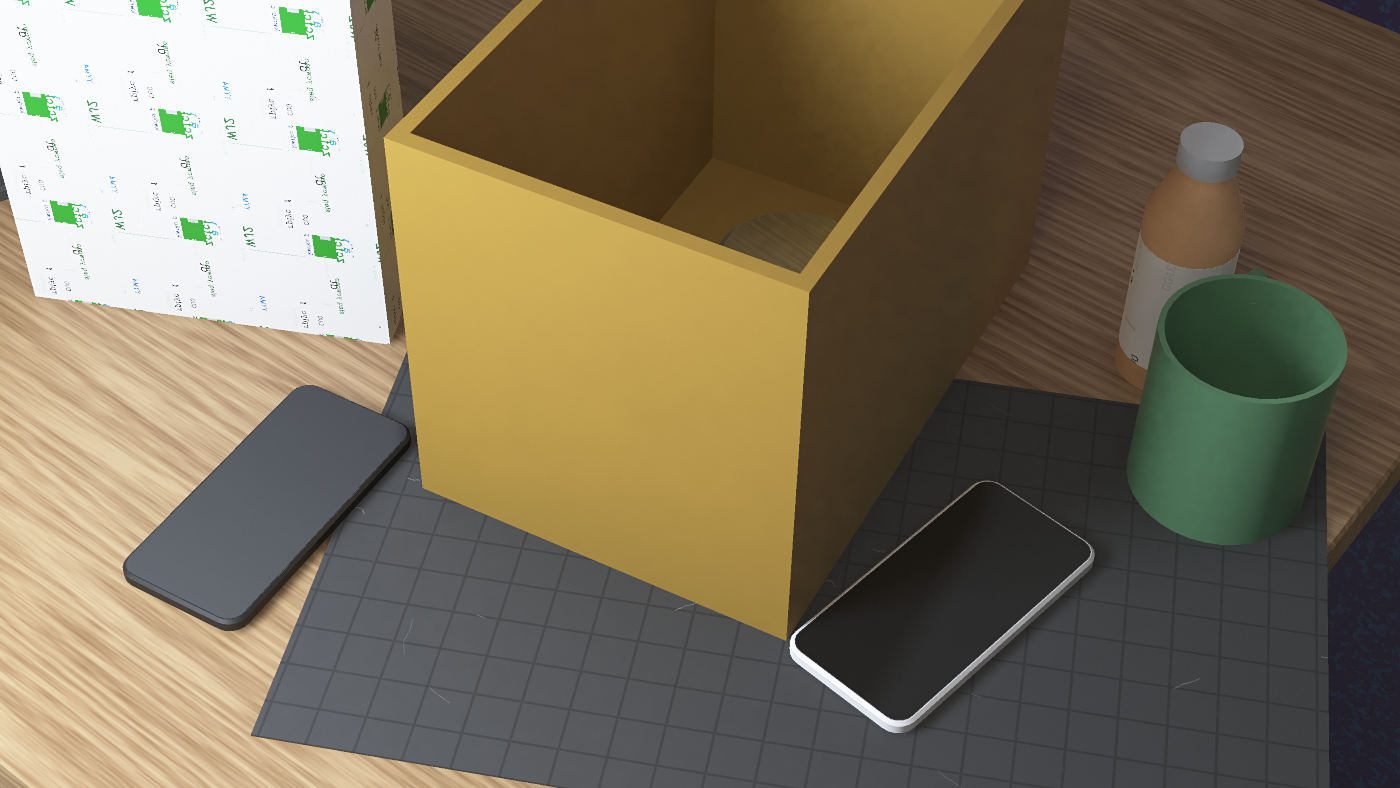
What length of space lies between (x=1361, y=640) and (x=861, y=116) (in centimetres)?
73.5

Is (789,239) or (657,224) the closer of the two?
(657,224)

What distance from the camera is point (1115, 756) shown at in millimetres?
990

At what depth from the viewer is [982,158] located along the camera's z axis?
3.444 feet

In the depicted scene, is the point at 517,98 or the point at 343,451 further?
the point at 343,451

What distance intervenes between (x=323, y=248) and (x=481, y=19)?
29.7 cm

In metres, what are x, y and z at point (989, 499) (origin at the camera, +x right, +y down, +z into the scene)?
(0.141, 0.051, 1.086)

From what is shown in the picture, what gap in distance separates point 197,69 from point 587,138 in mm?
192

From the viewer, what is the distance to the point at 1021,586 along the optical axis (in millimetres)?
1047

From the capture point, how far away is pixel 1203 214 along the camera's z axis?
3.516 ft

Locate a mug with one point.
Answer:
(1223, 439)

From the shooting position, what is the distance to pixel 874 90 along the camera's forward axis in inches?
46.65

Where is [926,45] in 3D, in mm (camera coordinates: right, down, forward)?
(117, -180, 1149)

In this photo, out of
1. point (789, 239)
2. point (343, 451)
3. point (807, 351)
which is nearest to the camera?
point (807, 351)

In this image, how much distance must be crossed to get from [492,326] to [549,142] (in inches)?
4.93

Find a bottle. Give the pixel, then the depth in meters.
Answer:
(1182, 236), 1.078 meters

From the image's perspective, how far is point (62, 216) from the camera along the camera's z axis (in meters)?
1.145

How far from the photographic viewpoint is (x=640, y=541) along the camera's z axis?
1.038 m

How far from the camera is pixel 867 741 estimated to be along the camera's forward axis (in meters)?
0.994
